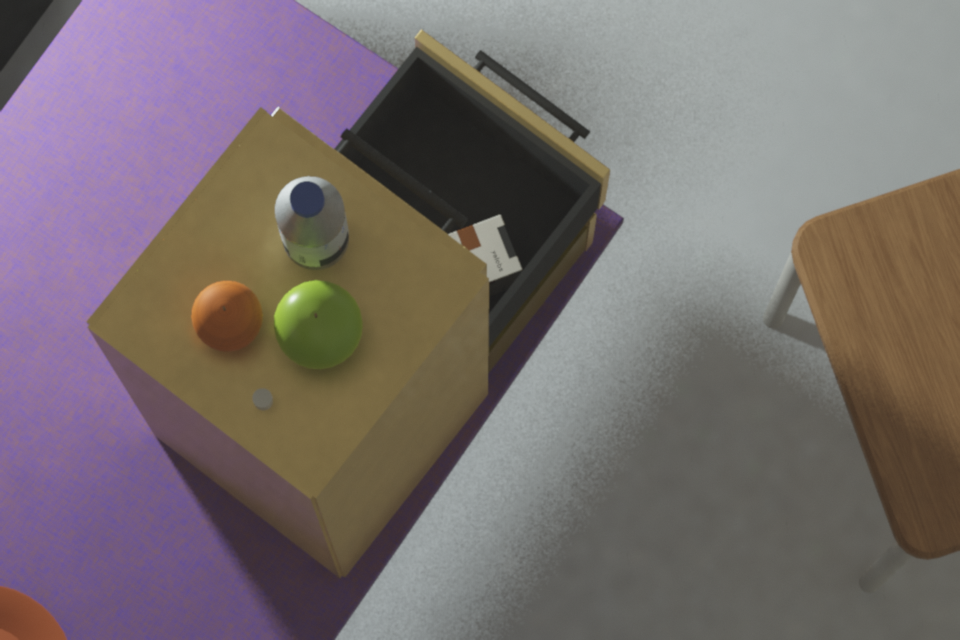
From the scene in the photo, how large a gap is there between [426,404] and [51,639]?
58.9 cm

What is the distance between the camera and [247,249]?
2.92m

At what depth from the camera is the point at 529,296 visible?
3.41 meters

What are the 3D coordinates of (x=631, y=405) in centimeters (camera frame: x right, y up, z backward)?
(20.5, -11.6, -430.1)

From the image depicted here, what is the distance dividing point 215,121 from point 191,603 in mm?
542

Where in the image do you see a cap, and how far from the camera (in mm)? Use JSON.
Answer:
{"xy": [262, 399], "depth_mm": 2875}

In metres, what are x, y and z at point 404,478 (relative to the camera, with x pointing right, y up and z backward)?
(-0.079, -0.167, -3.351)

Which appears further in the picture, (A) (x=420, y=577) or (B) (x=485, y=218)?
(A) (x=420, y=577)

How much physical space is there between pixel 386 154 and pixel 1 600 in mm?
640

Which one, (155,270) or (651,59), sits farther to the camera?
(651,59)

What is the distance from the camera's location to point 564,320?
4324 millimetres

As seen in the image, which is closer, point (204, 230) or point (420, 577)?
point (204, 230)

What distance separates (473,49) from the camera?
14.433 ft

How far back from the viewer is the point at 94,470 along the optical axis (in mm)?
3493

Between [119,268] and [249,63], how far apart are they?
275 mm

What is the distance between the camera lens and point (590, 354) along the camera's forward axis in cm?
431.5

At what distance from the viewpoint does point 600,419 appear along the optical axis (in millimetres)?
4297

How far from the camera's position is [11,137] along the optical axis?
3568mm
